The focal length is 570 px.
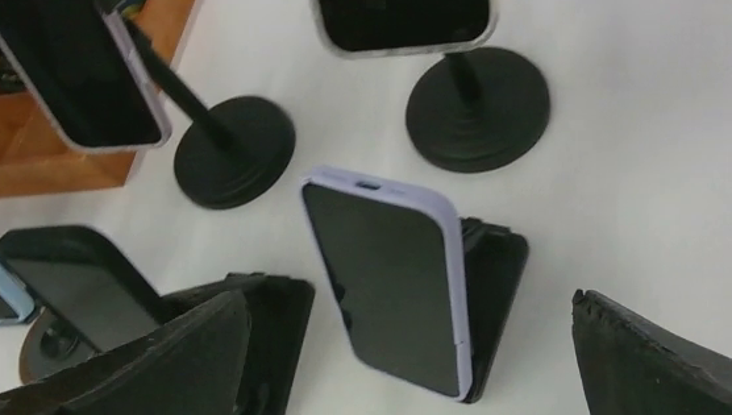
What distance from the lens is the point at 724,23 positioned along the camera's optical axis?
398mm

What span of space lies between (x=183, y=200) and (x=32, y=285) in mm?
208

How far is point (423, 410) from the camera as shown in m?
0.34

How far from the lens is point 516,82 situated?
418 mm

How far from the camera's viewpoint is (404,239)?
0.782ft

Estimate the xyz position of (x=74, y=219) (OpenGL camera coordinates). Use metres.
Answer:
(-0.265, -0.012, -0.543)

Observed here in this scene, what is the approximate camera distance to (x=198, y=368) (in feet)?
0.38

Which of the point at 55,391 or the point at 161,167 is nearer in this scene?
the point at 55,391

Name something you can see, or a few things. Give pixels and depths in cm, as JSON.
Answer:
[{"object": "lilac phone", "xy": [392, 282], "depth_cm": 26.7}]

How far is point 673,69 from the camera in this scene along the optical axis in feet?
1.29

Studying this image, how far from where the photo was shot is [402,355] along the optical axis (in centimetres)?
31.4

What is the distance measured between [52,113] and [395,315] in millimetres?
253

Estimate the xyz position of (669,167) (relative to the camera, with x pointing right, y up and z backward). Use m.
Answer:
(0.200, 0.026, -0.359)

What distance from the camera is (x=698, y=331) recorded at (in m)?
0.30

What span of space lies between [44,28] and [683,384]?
0.36m

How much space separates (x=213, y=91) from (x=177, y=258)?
6.96 inches

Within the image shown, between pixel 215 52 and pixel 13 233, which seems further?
pixel 215 52

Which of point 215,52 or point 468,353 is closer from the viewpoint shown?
point 468,353
